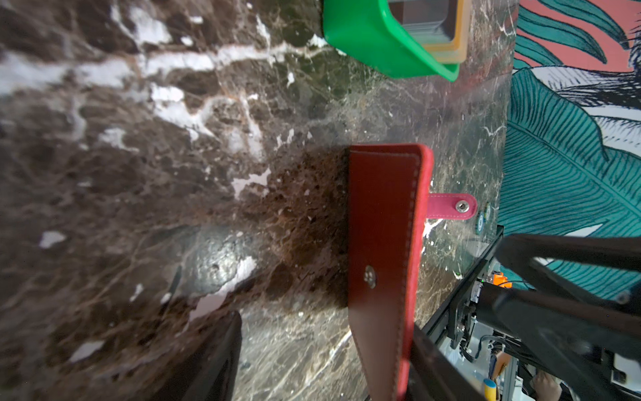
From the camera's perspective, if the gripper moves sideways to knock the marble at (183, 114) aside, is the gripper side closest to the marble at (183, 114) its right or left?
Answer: left
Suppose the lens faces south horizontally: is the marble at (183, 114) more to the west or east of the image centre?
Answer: east
